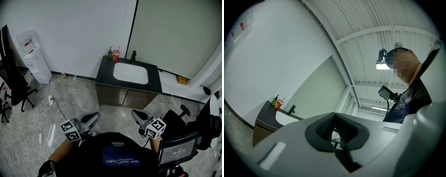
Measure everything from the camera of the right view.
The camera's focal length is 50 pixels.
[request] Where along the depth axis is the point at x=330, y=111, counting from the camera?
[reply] About 171 centimetres.
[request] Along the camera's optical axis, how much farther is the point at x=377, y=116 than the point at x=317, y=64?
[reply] About 207 centimetres.
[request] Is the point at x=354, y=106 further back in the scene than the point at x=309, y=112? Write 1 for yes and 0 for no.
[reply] 1
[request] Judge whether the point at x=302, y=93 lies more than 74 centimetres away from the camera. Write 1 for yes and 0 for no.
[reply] 1
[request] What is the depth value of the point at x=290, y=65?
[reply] About 66 centimetres.
